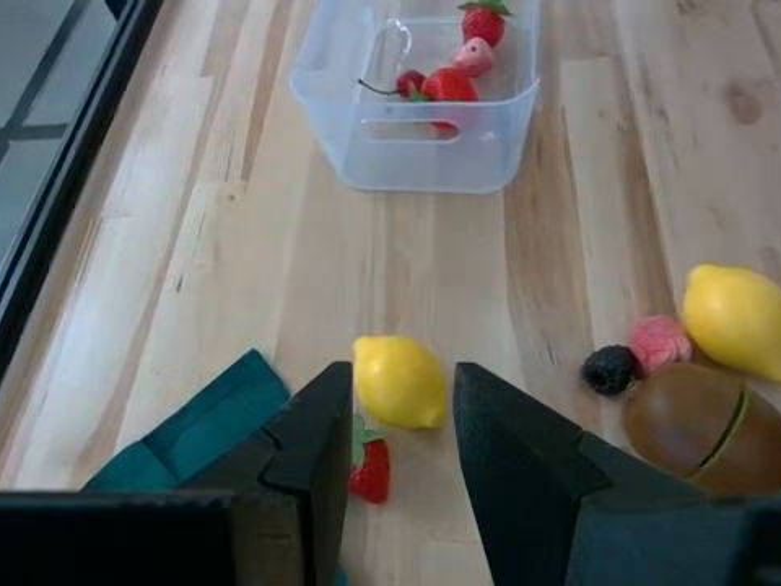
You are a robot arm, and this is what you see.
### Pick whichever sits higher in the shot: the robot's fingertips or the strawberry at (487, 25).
The strawberry at (487, 25)

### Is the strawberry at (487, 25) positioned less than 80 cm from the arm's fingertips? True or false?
True

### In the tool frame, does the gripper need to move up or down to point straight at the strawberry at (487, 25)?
Up

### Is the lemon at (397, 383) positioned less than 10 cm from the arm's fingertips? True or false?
False

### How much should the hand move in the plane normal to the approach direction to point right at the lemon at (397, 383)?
Right 0.5 cm, then down 7.3 cm

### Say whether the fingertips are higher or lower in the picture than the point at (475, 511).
Higher

